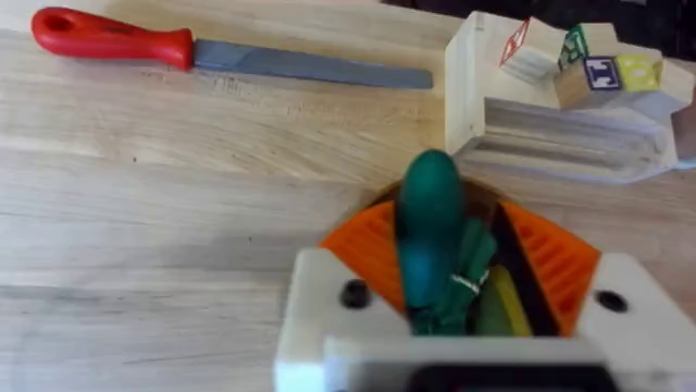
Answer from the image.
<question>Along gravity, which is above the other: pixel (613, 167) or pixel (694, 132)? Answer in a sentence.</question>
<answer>Pixel (694, 132) is higher.</answer>
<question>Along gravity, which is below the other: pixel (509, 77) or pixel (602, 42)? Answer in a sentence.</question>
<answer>It's pixel (509, 77).</answer>
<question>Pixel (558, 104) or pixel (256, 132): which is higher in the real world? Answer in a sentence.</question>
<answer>It's pixel (558, 104).</answer>
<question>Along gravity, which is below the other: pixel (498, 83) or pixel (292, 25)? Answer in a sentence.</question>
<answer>It's pixel (292, 25).</answer>
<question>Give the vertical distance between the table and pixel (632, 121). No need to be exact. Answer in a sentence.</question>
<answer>Its height is 5 centimeters.</answer>
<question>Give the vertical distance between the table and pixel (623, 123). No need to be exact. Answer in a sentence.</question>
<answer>Its height is 5 centimeters.</answer>
